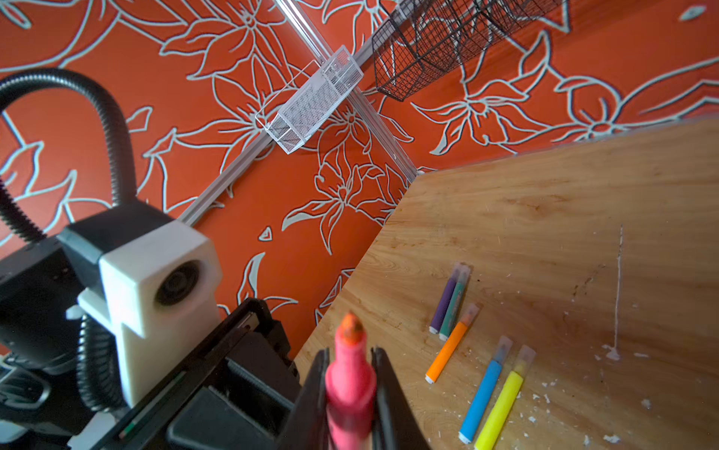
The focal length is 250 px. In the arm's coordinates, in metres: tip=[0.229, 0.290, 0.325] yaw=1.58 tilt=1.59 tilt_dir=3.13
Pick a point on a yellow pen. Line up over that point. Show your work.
Yellow pen: pixel (500, 405)
Where the gripper would land: below the picture
Gap right in the picture: about -0.021 m
Gap up in the picture: about 0.116 m
Picture right, in the arm's axes = (cos(yaw), sin(yaw)) = (cos(1.58), sin(1.58)) = (-0.009, 1.000)
Picture up, in the arm's axes = (-sin(yaw), cos(yaw)) = (-1.000, -0.009)
Move = gap right * picture right + gap up * picture up = -0.021 * (-0.009, 1.000) + 0.116 * (-1.000, -0.009) = (-0.116, -0.022) m
Target = tip + move = (0.229, 0.290) + (-0.116, -0.022) = (0.113, 0.268) m
Distance to move = sqrt((-0.116)^2 + (-0.022)^2) = 0.118 m
Already lined up (within 0.02 m)? 0.118 >= 0.02, so no
